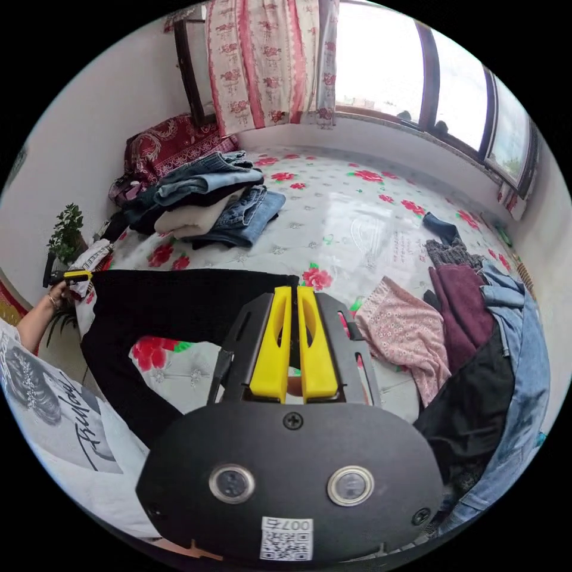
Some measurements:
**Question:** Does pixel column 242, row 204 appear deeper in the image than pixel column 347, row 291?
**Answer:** yes

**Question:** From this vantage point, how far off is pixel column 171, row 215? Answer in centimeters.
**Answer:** 46.4 cm

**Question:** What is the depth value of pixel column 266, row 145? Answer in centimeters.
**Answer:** 118.6 cm

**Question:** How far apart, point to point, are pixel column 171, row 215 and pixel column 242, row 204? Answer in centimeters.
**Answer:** 25.4 cm

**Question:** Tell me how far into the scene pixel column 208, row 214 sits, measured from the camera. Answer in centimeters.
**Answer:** 45.8 cm

